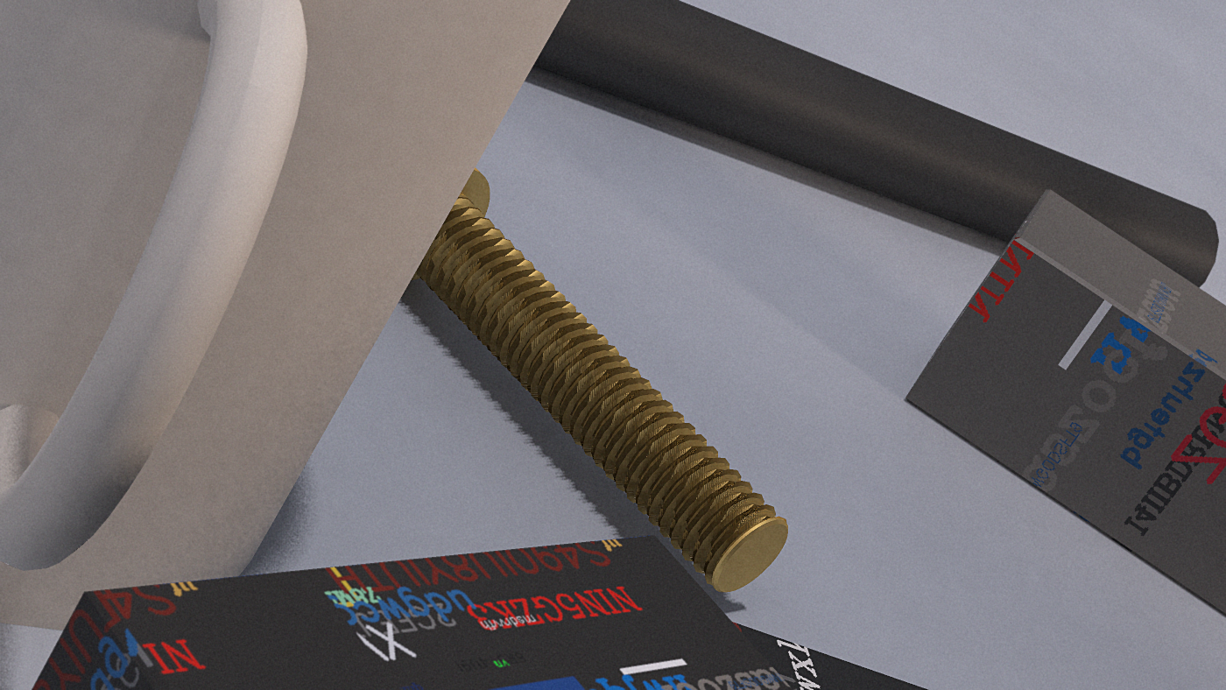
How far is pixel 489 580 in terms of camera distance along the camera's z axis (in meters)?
0.255

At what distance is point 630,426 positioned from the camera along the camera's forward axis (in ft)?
1.349

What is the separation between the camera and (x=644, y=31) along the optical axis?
55.6 cm

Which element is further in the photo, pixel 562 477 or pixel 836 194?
pixel 836 194

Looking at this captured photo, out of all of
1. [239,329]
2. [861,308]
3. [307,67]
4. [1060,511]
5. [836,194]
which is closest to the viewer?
[307,67]

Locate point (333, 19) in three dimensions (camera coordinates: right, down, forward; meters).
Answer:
(-0.031, -0.036, 0.282)

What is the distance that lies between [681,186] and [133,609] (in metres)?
0.338

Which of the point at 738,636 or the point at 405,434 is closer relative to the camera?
the point at 738,636

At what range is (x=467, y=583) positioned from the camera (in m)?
0.253

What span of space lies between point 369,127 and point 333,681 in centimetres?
8.5

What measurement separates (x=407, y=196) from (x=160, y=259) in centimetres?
5.7

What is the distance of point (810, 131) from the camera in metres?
0.580

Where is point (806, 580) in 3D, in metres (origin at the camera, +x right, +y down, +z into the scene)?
(0.033, 0.040, 0.434)

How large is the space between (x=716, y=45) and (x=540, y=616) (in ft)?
1.068

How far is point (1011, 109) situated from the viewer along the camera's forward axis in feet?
2.380

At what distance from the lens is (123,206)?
0.289 meters

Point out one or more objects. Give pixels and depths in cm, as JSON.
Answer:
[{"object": "bolt", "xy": [600, 397], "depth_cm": 41.4}]

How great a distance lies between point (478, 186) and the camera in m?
0.444
